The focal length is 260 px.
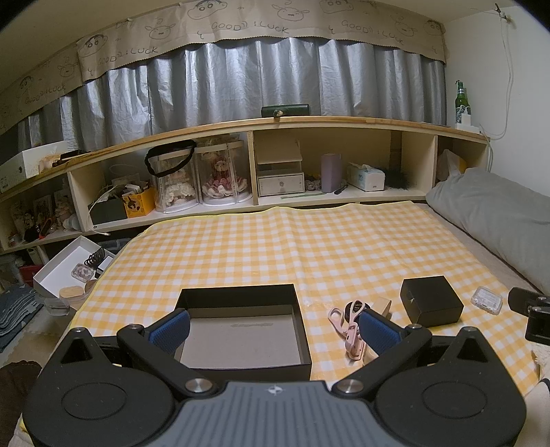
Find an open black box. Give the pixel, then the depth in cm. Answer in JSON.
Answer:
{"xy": [241, 330], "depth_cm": 42.9}

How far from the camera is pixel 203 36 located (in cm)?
75.7

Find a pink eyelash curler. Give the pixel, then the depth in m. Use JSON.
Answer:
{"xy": [347, 330], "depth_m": 0.387}

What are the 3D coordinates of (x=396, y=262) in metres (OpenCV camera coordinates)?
(0.298, 0.027, 0.578)

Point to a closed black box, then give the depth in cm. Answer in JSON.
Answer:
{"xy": [431, 301], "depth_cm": 39.9}

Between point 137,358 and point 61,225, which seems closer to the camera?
point 137,358

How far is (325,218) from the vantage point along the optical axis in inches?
30.97

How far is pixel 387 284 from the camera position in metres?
0.51

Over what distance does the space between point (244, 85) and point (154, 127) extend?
451 millimetres

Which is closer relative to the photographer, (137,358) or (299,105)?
(137,358)

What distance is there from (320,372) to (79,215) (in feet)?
3.26

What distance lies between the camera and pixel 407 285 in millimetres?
446

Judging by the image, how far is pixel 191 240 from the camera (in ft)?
2.32

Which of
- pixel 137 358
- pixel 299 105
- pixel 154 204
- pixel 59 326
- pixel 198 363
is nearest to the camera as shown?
pixel 137 358

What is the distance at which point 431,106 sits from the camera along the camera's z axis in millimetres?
994

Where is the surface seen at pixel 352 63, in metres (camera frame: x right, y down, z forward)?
(0.354, -0.853, 0.894)

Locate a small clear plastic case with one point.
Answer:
(486, 299)

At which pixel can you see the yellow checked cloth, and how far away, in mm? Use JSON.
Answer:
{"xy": [275, 241], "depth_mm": 687}

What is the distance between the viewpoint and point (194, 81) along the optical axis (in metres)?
0.87

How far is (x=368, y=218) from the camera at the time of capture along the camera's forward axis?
2.510 feet

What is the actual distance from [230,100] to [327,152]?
471mm

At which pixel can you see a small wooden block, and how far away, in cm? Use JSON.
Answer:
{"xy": [383, 304], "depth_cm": 42.0}

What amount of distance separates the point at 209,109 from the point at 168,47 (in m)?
0.36
